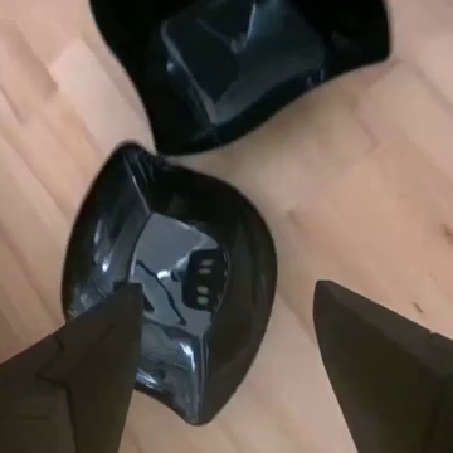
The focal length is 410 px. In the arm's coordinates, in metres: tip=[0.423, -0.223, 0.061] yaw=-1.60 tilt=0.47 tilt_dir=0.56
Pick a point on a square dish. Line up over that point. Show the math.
Square dish: at (242, 57)
Spot straight below the gripper: (254, 283)
Offset right in the image ≈ -0.007 m
Offset up in the image ≈ 0.092 m
Image right, in the arm's axes = (cos(yaw), sin(yaw)) = (cos(-1.60), sin(-1.60)) = (-0.029, -1.000)
Image up, in the arm's axes = (-sin(yaw), cos(yaw)) = (1.000, -0.029)
Move = offset right × image right + offset up × image up = -0.007 × (-0.029, -1.000) + 0.092 × (1.000, -0.029) = (0.092, 0.004) m
Target = tip + move = (0.423, -0.223) + (0.092, 0.004) = (0.515, -0.219) m
Length of the move = √(0.092² + 0.004²) = 0.092 m
Lined up to begin with (within 0.02 m)? 0.092 ≥ 0.02, so no
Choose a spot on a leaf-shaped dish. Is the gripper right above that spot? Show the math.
Leaf-shaped dish: at (170, 277)
Spot straight below the gripper: (254, 283)
Offset right in the image ≈ -0.031 m
Offset up in the image ≈ 0.002 m
Image right, in the arm's axes = (cos(yaw), sin(yaw)) = (cos(-1.60), sin(-1.60)) = (-0.029, -1.000)
Image up, in the arm's axes = (-sin(yaw), cos(yaw)) = (1.000, -0.029)
Move = offset right × image right + offset up × image up = -0.031 × (-0.029, -1.000) + 0.002 × (1.000, -0.029) = (0.003, 0.031) m
Target = tip + move = (0.423, -0.223) + (0.003, 0.031) = (0.426, -0.192) m
Length of the move = √(0.003² + 0.031²) = 0.031 m
Lined up (within 0.02 m)? 0.031 ≥ 0.02, so no
